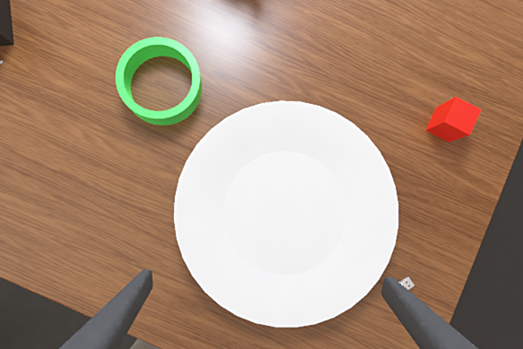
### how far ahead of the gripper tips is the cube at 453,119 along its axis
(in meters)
about 0.231 m

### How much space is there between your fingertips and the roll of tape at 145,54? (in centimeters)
about 31.9 cm

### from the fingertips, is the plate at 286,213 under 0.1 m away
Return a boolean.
false

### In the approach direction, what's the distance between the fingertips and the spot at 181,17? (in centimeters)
about 29.2 cm

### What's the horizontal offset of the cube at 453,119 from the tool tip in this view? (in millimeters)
219 mm right

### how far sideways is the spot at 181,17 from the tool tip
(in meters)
0.091 m left

